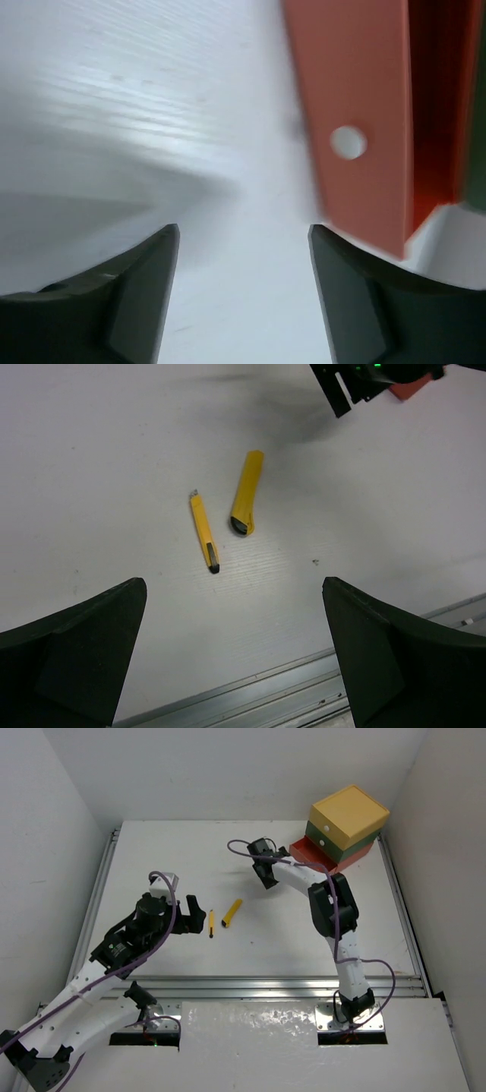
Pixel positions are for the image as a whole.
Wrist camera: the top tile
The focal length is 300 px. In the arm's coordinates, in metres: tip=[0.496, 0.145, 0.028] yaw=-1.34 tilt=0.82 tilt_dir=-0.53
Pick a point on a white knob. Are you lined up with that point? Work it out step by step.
White knob: pixel (348, 142)
Where the gripper would land if lowered straight down: (202, 207)
Offset right in the image ~ 0.082 m
Offset up in the image ~ 0.037 m
Image right, in the arm's axes = (cos(yaw), sin(yaw)) = (cos(-1.34), sin(-1.34)) = (0.229, -0.973)
Image up, in the arm's axes = (-sin(yaw), cos(yaw)) = (0.973, 0.229)
Move = offset right * image right + offset up * image up = 0.082 * (0.229, -0.973) + 0.037 * (0.973, 0.229) = (0.055, -0.071) m
New position = tip + move = (0.496, 0.145) + (0.055, -0.071) = (0.551, 0.074) m
Distance to move = sqrt(0.055**2 + (-0.071)**2) = 0.090 m
Lined up (within 0.02 m)? 0.090 >= 0.02, so no
